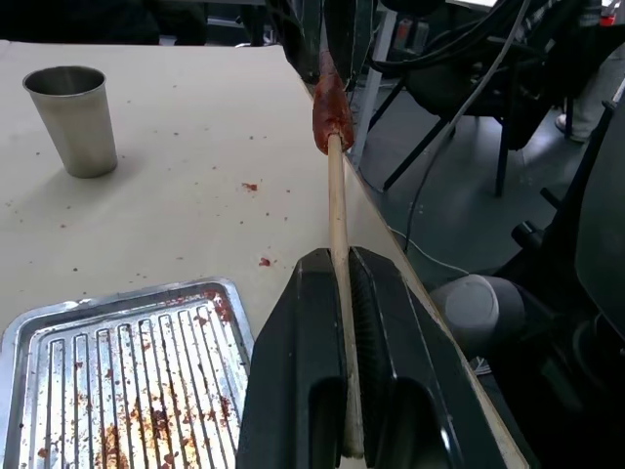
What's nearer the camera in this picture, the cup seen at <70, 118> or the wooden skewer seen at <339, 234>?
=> wooden skewer
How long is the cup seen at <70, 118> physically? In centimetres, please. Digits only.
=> 9.7
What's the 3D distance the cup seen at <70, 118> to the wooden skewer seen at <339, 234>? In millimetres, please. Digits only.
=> 312
